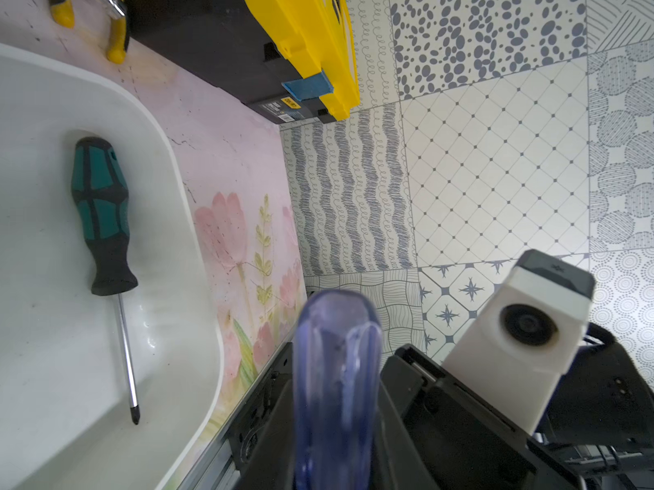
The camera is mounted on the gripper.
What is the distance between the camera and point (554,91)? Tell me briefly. From the lens, point (554,91) is about 52.1 cm away.
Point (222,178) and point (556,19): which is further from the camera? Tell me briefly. Seen from the camera, of point (222,178) and point (556,19) the further one is point (556,19).
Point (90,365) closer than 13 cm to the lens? no
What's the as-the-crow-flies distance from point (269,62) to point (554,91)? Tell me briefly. Point (269,62) and point (554,91) are 55.9 cm apart.
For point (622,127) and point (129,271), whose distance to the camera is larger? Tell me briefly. Depth comparison of point (622,127) and point (129,271): the farther is point (622,127).
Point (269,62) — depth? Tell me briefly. The distance from the camera to point (269,62) is 30.7 cm.
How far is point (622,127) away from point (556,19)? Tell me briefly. A straight line from point (622,127) to point (556,19) would be 22.7 cm long.
